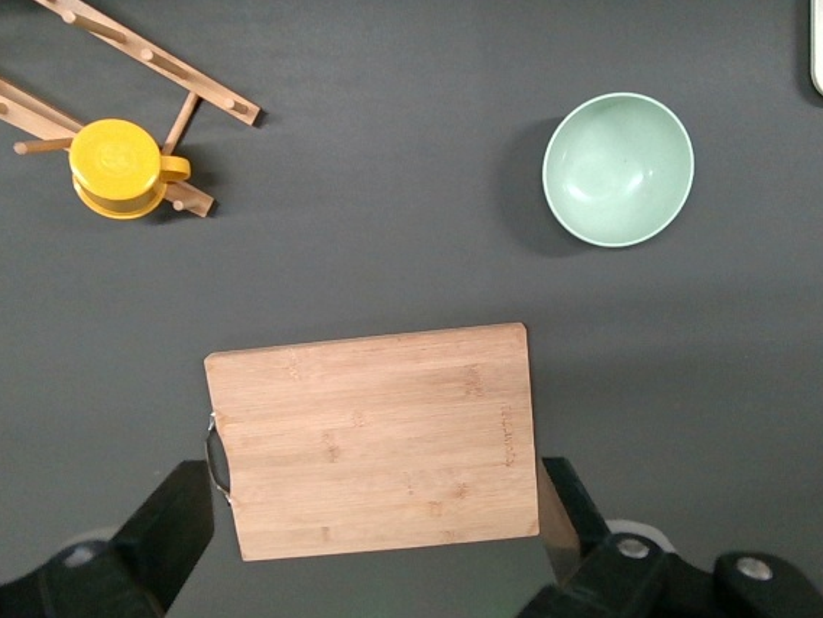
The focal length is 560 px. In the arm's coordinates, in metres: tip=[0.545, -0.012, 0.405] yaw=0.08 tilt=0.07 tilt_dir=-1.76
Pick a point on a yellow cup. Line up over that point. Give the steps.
Yellow cup: pixel (120, 168)
Where the gripper would land: (410, 279)
Error right in the picture ≈ -0.228 m
Error up in the picture ≈ 0.111 m
Picture right, in the arm's axes = (cos(yaw), sin(yaw)) = (cos(0.08), sin(0.08)) = (0.997, 0.080)
Picture up, in the arm's axes = (-sin(yaw), cos(yaw)) = (-0.080, 0.997)
Move = error right × picture right + error up × picture up = -0.228 × (0.997, 0.080) + 0.111 × (-0.080, 0.997) = (-0.236, 0.092) m
Target = tip + move = (0.545, -0.012) + (-0.236, 0.092) = (0.309, 0.080) m
Distance to move = √((-0.236)² + 0.092²) = 0.253 m
Lined up to begin with (within 0.02 m)? 0.253 ≥ 0.02, so no
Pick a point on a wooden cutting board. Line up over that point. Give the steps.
Wooden cutting board: pixel (371, 443)
Where the gripper would land: (410, 279)
Error right in the picture ≈ -0.044 m
Error up in the picture ≈ -0.172 m
Picture right, in the arm's axes = (cos(yaw), sin(yaw)) = (cos(0.08), sin(0.08)) = (0.997, 0.080)
Picture up, in the arm's axes = (-sin(yaw), cos(yaw)) = (-0.080, 0.997)
Move = error right × picture right + error up × picture up = -0.044 × (0.997, 0.080) + (-0.172) × (-0.080, 0.997) = (-0.030, -0.175) m
Target = tip + move = (0.545, -0.012) + (-0.030, -0.175) = (0.515, -0.187) m
Distance to move = √((-0.030)² + (-0.175)²) = 0.178 m
Lined up to begin with (within 0.02 m)? 0.178 ≥ 0.02, so no
